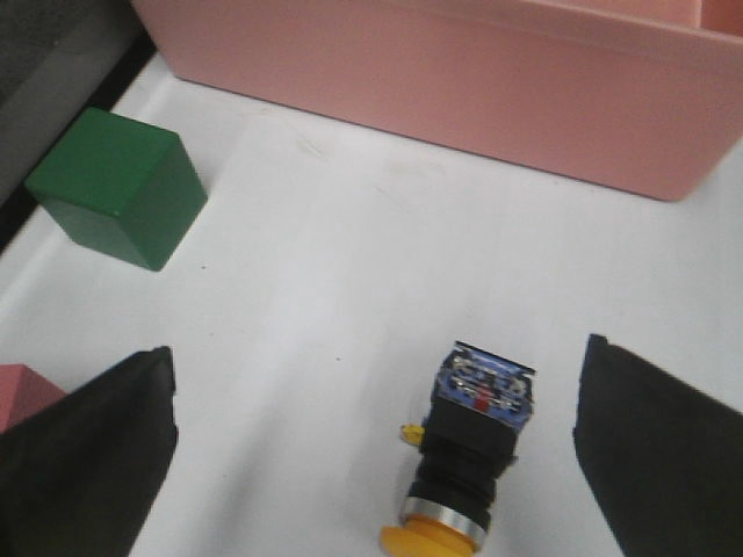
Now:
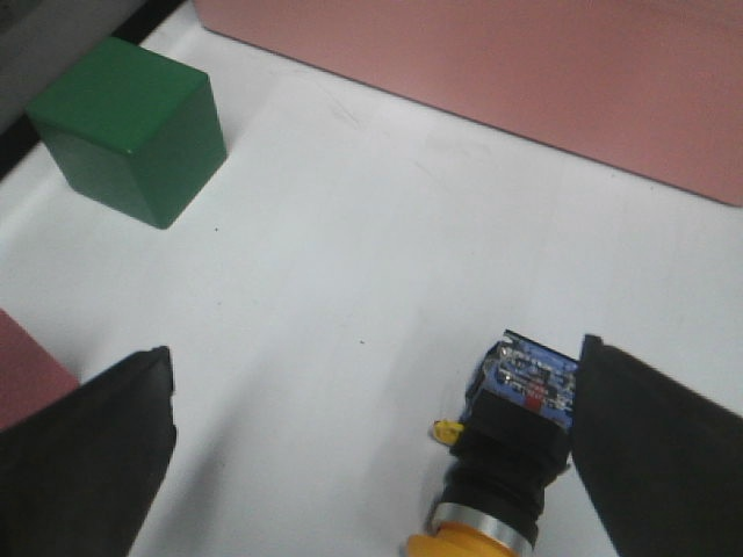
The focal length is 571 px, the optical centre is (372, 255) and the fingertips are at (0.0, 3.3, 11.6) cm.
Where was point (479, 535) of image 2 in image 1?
[438, 524]
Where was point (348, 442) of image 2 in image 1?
[331, 448]
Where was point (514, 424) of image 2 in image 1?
[466, 425]
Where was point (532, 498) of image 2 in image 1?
[483, 489]
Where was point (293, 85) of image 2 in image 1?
[261, 124]
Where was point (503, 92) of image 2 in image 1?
[449, 116]
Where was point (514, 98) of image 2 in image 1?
[460, 121]
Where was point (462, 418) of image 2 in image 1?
[424, 422]
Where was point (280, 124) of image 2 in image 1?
[252, 164]
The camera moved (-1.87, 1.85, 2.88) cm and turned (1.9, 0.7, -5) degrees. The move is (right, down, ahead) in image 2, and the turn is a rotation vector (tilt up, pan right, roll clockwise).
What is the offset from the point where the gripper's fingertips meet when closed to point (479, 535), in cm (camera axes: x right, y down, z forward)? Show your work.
Match in image 1: (438, 524)
Lens distortion: small
Corrected for the turn = (438, 524) rotated by (-1.9, -0.7, 5) degrees = (407, 552)
Disparity in x = 407 - 479 = -72 px
Pixels from centre = 407 - 372 = 35 px
Depth = (focal length * move right - pixels from centre * move ahead) / disparity = (571 * (-1.87) - 35 * 2.88) / (-72) = (-1067.77 - 100.8) / (-72) = -1168.57 / (-72) = 16.2 cm
Right of the camera = (x - centre x) * depth / focal length = (479 - 372) * 16.2 / 571 = 3.0 cm
Down from the camera = (y - centre y) * depth / focal length = (535 - 255) * 16.2 / 571 = 7.9 cm
Offset = (right, down, depth) - fingertips = (3.0, 7.9, 16.2) - (0.0, 3.3, 11.6) = (3.0, 4.6, 4.6) cm
Would closing now pinch that exact spot? no
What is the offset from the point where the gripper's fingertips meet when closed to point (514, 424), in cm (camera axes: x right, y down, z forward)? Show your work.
Match in image 1: (466, 425)
Lens distortion: small
Corrected for the turn = (466, 425) rotated by (-1.9, -0.7, 5) degrees = (444, 453)
Disparity in x = 444 - 514 = -70 px
Pixels from centre = 444 - 372 = 72 px
Depth = (focal length * move right - pixels from centre * move ahead) / disparity = (571 * (-1.87) - 72 * 2.88) / (-70) = (-1067.77 - 207.36) / (-70) = -1275.13 / (-70) = 18.2 cm
Right of the camera = (x - centre x) * depth / focal length = (514 - 372) * 18.2 / 571 = 4.5 cm
Down from the camera = (y - centre y) * depth / focal length = (424 - 255) * 18.2 / 571 = 5.4 cm
Offset = (right, down, depth) - fingertips = (4.5, 5.4, 18.2) - (0.0, 3.3, 11.6) = (4.5, 2.1, 6.6) cm
Would closing now pinch that exact spot? no
